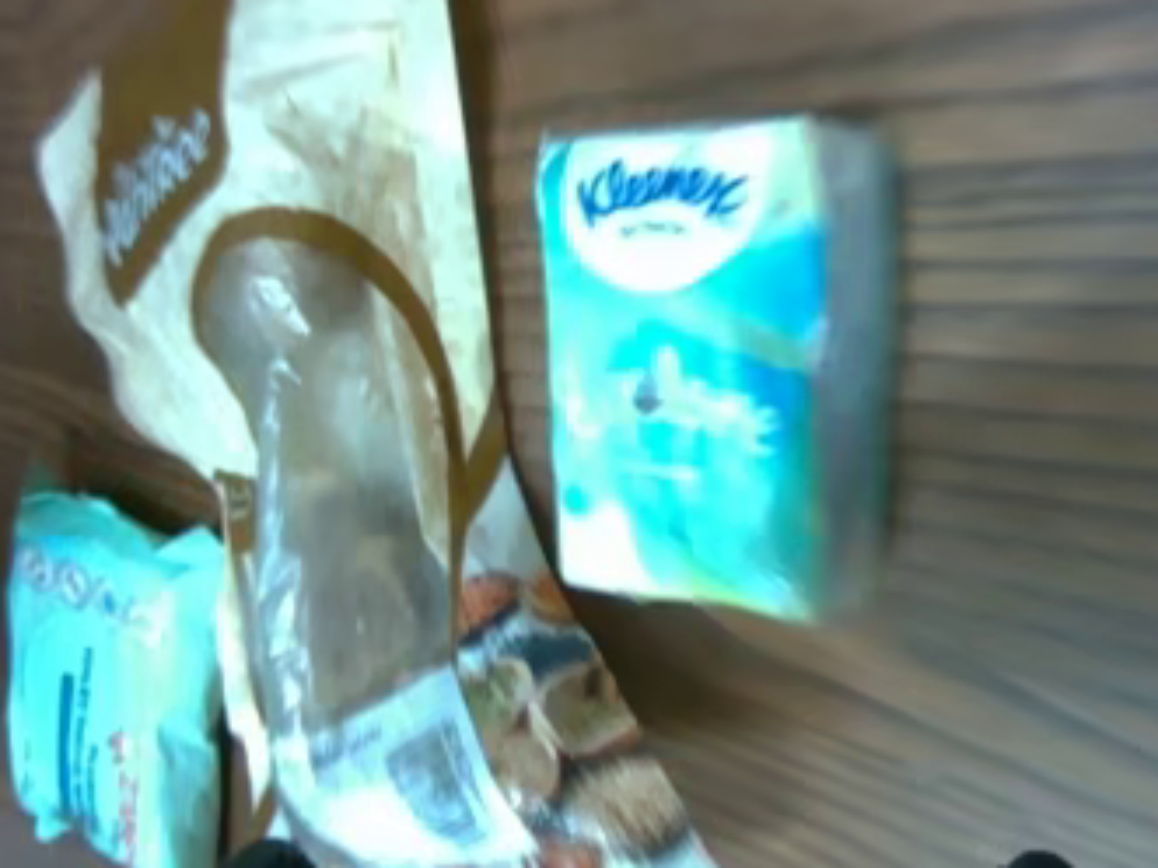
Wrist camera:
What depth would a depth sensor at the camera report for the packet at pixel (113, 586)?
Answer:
11.8 inches.
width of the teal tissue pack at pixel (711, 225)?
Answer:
That'd be about 2.1 inches.
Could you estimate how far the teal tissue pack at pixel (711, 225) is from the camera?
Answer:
About 6.4 inches from the camera.
